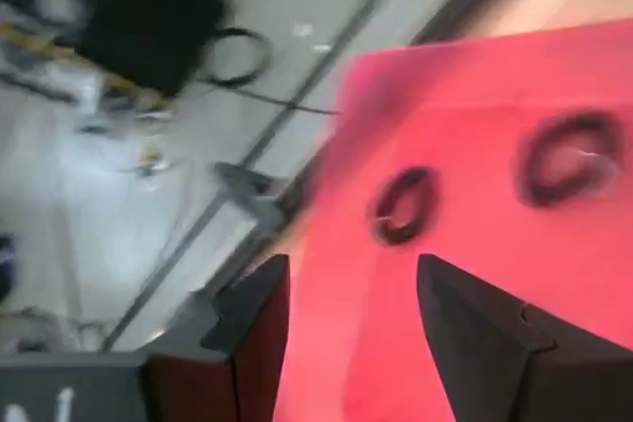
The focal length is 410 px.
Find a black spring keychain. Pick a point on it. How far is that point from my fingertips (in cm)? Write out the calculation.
Where the fingertips would meet: at (356, 276), depth ~ 11.0 cm
Black spring keychain: at (595, 124), depth ~ 22.0 cm
Forward = object depth - fingertip depth = 22.0 - 11.0 = 11.0 cm
Right of the fingertips ~ 14.2 cm
Down from the fingertips ~ -6.3 cm
Distance = sqrt(forward**2 + right**2 + down**2) = sqrt(11.0**2 + 14.2**2 + (-6.3)**2) = 19.0 cm
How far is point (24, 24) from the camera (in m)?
2.175
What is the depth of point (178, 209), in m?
2.010
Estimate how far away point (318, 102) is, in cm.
155.6
